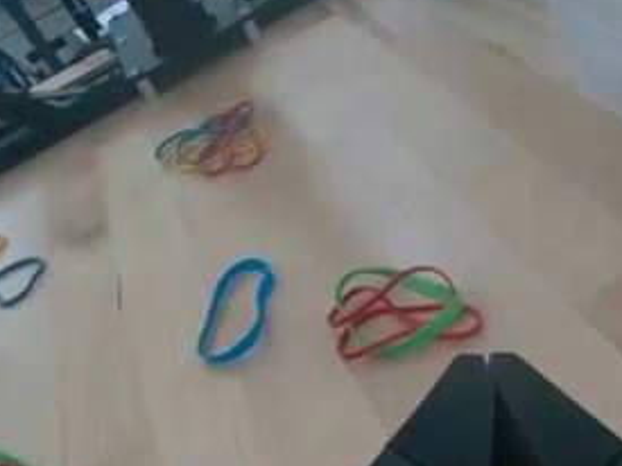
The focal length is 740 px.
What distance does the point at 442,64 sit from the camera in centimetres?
51.3

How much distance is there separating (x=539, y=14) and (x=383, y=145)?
0.159m

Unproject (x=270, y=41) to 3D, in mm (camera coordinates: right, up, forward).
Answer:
(-33, 171, 684)

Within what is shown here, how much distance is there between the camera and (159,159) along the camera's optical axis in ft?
1.921

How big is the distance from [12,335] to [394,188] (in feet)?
0.826

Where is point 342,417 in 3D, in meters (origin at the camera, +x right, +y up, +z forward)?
(0.014, -0.078, 0.307)

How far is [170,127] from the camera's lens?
62.5 cm

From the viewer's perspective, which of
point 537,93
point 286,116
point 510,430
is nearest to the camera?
point 510,430

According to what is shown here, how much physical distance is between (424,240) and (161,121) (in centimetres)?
33.7

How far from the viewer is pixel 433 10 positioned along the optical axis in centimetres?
59.1

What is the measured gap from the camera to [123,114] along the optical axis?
0.692m

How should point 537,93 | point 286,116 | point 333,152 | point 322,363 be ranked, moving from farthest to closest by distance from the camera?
point 286,116
point 333,152
point 537,93
point 322,363

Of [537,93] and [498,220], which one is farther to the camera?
[537,93]

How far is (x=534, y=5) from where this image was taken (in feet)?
1.723

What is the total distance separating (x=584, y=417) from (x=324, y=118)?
45.6 cm

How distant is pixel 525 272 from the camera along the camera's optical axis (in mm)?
325

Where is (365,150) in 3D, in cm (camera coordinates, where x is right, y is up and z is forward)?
(3.6, 5.2, 46.8)

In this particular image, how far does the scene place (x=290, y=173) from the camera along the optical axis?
484 millimetres

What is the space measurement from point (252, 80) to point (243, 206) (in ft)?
0.618

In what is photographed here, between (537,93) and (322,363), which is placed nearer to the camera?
(322,363)

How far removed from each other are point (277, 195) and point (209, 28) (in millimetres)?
276

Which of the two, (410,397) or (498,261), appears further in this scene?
(498,261)

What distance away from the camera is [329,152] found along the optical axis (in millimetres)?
485
